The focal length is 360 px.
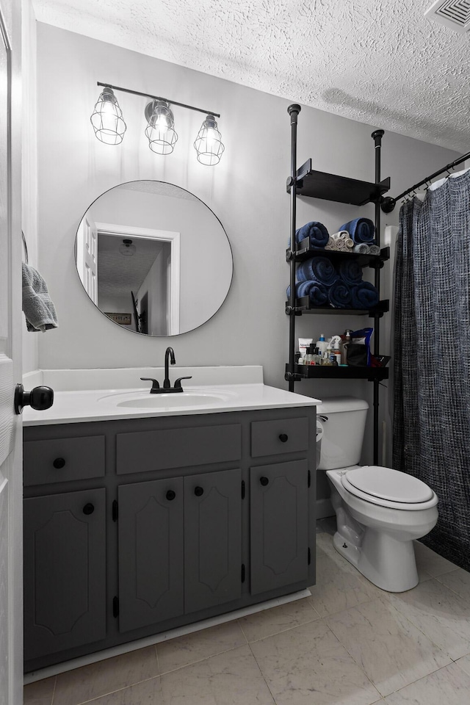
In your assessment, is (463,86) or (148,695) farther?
(463,86)

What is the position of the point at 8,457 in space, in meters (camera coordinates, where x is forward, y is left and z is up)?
(0.68, 0.43, -0.20)

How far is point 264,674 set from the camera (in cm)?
119

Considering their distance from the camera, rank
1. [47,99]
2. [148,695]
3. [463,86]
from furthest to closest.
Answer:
[463,86], [47,99], [148,695]

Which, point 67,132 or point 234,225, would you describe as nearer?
point 67,132

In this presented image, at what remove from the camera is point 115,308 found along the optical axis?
5.63 ft

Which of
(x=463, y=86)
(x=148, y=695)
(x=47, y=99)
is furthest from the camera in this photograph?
(x=463, y=86)

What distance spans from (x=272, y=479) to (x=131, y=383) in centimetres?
80

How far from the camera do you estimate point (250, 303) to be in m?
2.00

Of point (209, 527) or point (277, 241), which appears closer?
point (209, 527)

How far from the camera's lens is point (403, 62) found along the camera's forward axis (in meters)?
1.82

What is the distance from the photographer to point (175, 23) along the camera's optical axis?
1.61 metres

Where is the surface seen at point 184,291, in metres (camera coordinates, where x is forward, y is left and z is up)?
(1.84, 0.26, 0.31)

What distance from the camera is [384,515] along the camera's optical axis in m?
1.52

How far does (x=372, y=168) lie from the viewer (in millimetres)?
2289

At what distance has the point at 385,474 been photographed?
177cm

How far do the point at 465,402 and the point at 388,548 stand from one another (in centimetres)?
81

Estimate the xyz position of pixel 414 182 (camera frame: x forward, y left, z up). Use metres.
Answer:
(2.44, -1.23, 1.16)

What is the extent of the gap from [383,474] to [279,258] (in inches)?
50.2

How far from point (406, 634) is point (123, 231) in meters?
2.06

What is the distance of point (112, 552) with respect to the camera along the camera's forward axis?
3.93 ft

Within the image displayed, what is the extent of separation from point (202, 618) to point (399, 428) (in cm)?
153

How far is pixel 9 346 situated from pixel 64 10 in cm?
172
